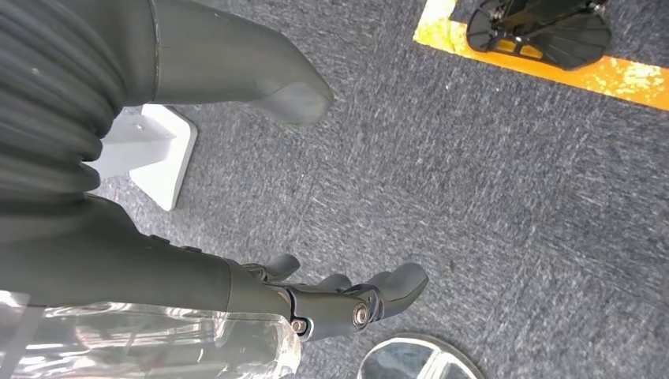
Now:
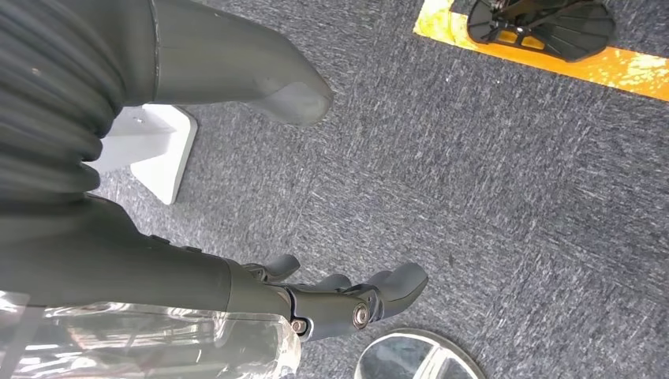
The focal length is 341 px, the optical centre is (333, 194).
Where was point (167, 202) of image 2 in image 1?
[167, 208]
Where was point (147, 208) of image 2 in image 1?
[147, 214]
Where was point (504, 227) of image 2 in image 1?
[504, 233]
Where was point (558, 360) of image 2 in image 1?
[558, 364]
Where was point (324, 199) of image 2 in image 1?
[325, 205]
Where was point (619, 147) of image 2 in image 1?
[616, 154]
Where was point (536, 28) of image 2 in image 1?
[535, 37]
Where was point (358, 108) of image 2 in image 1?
[359, 115]
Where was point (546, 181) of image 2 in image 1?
[545, 188]
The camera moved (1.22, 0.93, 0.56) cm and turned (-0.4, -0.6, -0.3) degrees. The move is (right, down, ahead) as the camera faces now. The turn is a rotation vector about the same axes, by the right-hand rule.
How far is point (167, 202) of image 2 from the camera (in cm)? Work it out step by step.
Same point in image 1: (167, 208)
Lens distortion: small
Without the rotation = (167, 208) rotated by (0.4, 0.6, 0.3) degrees = (171, 205)
Parallax in x = 171 - 167 = 4 px, too small to triangulate
Depth ≈ 117.4 cm
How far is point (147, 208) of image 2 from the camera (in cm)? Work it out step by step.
Same point in image 1: (147, 214)
Lens distortion: small
Without the rotation = (147, 214) rotated by (0.4, 0.6, 0.3) degrees = (152, 211)
Parallax in x = 152 - 147 = 5 px, too small to triangulate
Depth ≈ 127.5 cm
